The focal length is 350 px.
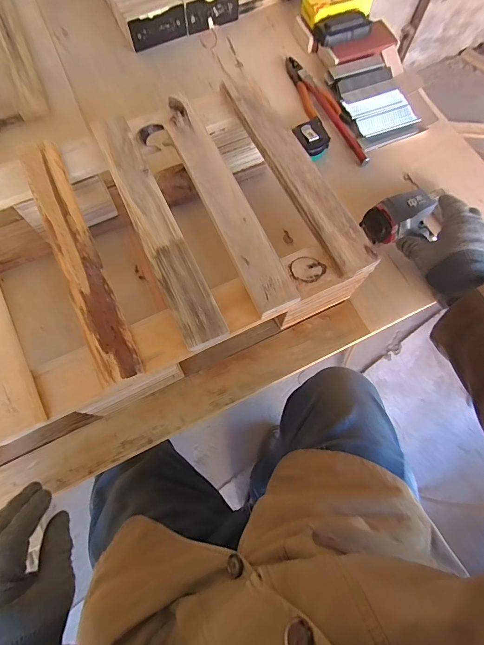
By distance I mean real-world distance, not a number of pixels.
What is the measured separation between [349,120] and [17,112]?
605mm

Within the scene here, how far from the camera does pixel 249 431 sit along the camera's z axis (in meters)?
1.042

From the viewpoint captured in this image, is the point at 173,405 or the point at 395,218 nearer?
the point at 173,405

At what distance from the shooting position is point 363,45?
2.192ft

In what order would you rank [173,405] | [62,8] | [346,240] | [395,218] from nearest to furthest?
[346,240], [173,405], [395,218], [62,8]

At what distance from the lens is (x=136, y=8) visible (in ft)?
2.168

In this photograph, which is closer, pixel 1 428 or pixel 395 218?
pixel 1 428

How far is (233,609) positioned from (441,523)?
98.0cm

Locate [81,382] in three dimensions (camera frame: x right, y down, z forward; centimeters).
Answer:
(-17.9, 6.7, 38.8)

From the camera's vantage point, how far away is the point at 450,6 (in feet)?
4.036

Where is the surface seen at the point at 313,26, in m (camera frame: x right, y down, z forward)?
(0.137, -0.572, 0.669)

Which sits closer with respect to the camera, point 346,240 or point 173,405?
point 346,240

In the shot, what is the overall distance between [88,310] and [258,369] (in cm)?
23.6

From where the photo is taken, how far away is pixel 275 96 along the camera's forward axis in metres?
0.672

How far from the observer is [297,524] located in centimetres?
39.8

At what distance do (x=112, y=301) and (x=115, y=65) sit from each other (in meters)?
0.590

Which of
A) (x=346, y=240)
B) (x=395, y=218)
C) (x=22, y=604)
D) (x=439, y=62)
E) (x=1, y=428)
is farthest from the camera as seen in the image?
(x=439, y=62)

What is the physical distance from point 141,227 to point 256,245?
141mm

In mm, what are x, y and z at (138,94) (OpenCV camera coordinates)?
(-200, -442, 671)

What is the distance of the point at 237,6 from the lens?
27.87 inches

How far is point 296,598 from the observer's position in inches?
9.02

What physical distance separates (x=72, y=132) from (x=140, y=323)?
494mm

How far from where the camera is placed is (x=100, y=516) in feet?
1.815
